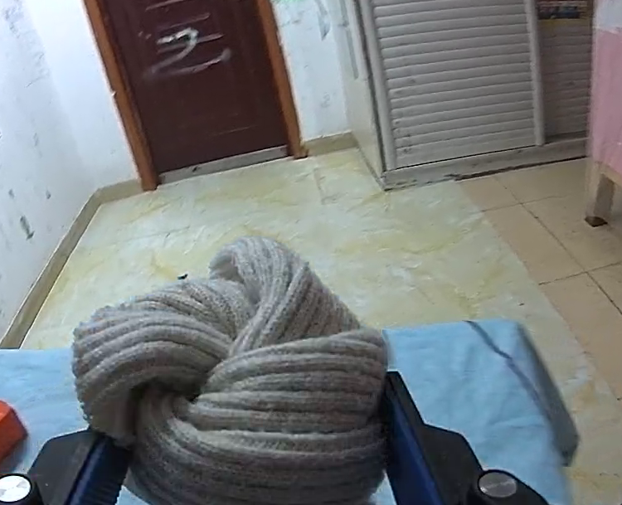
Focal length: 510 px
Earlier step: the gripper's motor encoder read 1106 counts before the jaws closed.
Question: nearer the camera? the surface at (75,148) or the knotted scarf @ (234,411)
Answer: knotted scarf @ (234,411)

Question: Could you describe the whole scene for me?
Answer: A gripper is around a bundle of ribbed grey-beige knit fabric above a light blue surface. Behind it is a room with a pale marbled floor, scuffed white walls and a dark reddish-brown door in a wooden frame. A white slatted panel stands to the right of the door, and part of something pink with a wooden leg shows at the right edge.

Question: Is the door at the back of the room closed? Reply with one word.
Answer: Yes

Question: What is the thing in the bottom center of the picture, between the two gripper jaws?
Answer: A knotted, ribbed knit fabric item

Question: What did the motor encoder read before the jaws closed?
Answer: It read 1106 counts.

